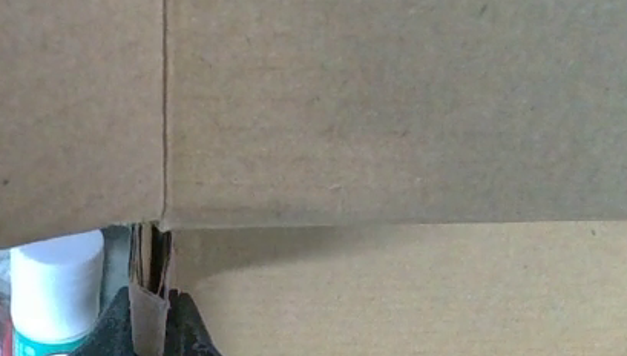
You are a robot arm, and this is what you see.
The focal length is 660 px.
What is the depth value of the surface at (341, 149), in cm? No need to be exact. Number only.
9
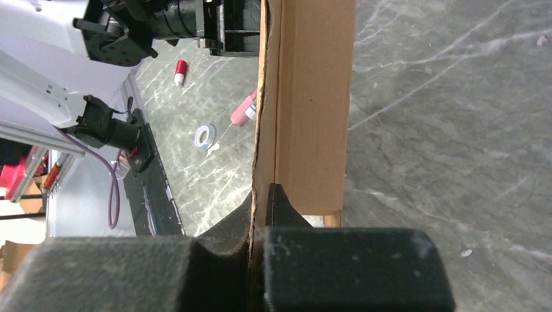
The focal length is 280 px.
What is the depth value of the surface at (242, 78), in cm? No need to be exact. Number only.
48
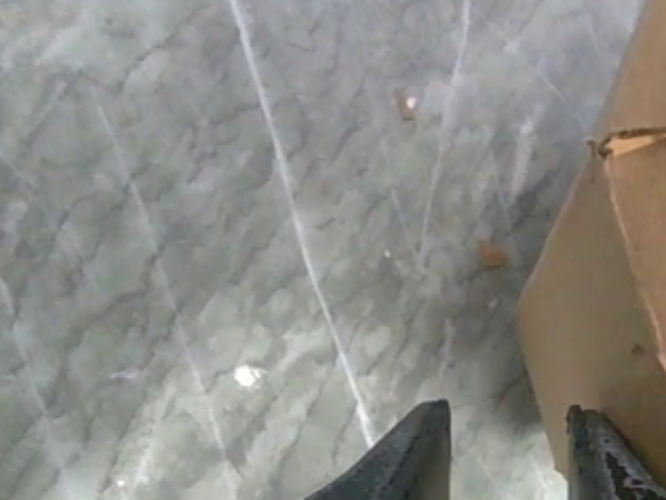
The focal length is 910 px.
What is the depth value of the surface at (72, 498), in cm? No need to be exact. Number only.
21
